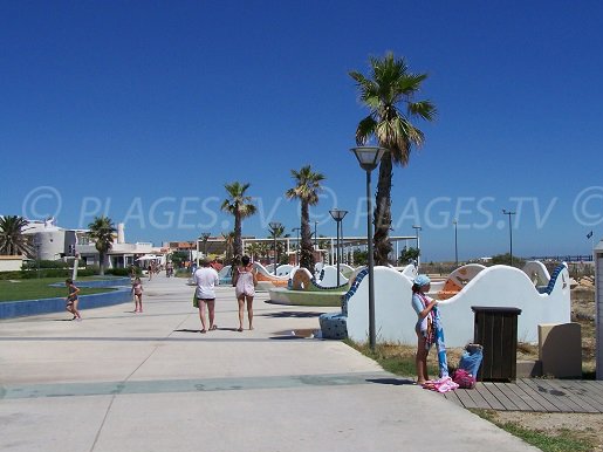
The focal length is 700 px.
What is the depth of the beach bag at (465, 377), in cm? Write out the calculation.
Endpoints: (452, 378), (475, 378)
Physical span ≈ 27.3 cm
Span in pixels = 475 - 452 = 23 px
Distance = focal length · physical span / span in pixels = 700 · 27.3 / 23 = 830.9 cm
